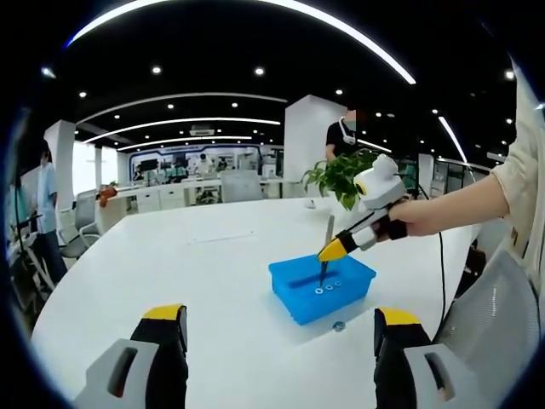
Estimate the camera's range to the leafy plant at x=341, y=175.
About 70.1 cm
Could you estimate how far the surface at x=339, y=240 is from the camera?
About 26.3 cm
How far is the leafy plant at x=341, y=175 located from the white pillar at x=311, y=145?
About 248.8 cm
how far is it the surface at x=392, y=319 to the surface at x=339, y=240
About 18.8 cm
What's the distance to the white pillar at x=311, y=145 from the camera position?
About 289.9 cm
